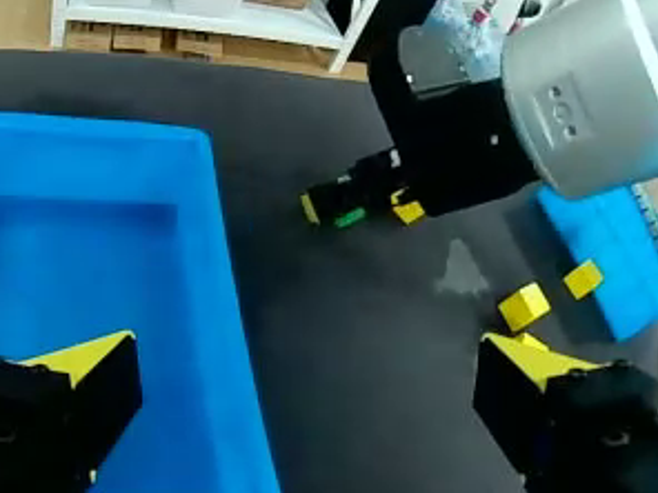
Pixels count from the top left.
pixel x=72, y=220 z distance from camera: 280 millimeters
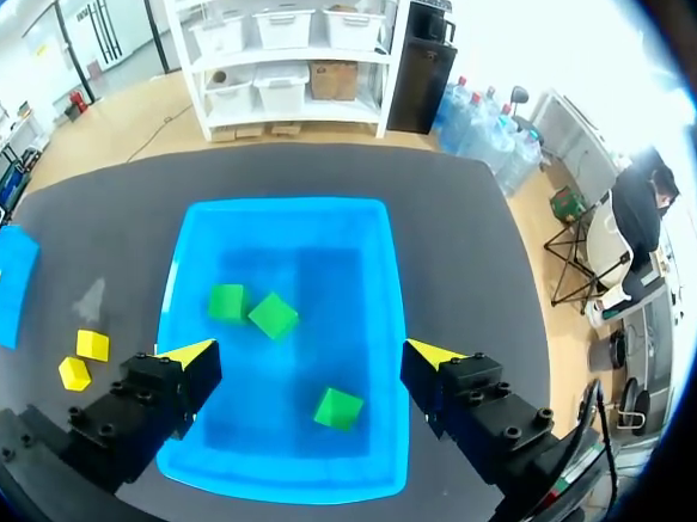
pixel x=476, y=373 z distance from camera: 74 millimeters
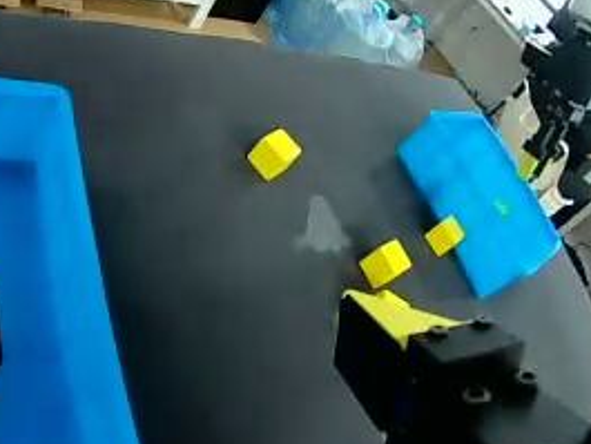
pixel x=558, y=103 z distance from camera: 483 millimeters
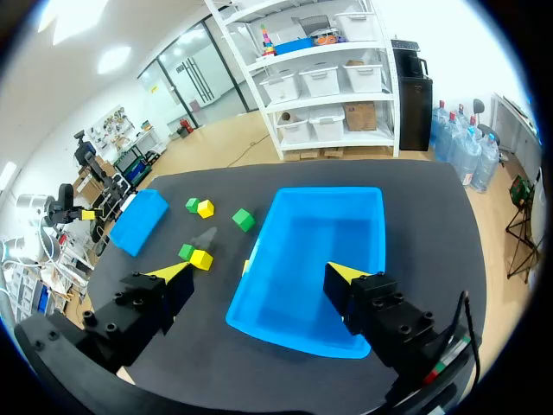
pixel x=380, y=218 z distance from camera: 203 millimeters
